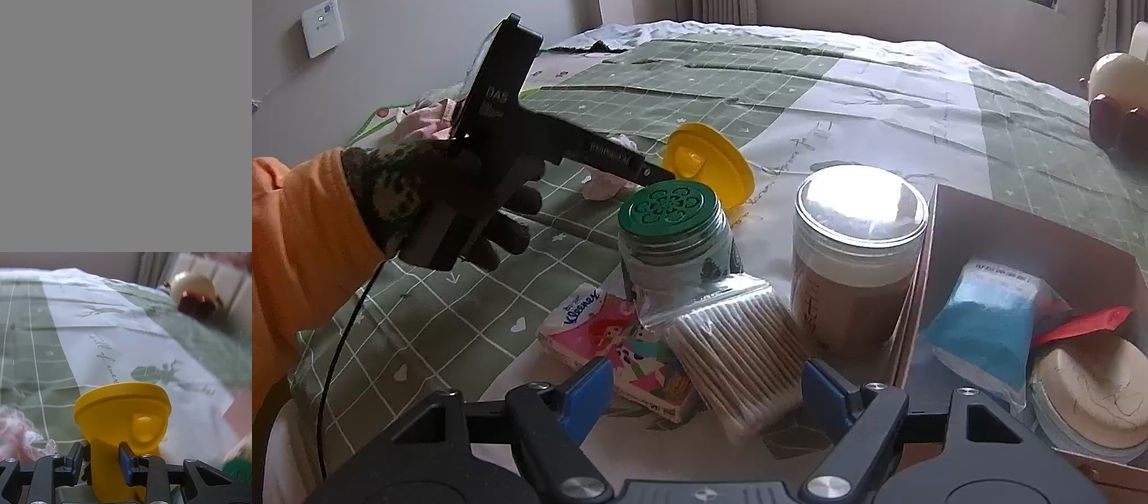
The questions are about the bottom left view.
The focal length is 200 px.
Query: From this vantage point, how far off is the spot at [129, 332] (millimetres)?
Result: 460 millimetres
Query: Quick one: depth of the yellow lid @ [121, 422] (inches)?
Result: 6.1 inches
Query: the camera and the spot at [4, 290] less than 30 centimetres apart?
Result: No
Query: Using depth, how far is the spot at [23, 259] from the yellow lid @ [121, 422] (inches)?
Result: 77.2 inches
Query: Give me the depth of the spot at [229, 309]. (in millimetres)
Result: 889 millimetres
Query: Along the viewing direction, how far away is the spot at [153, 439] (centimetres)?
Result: 16.0 centimetres
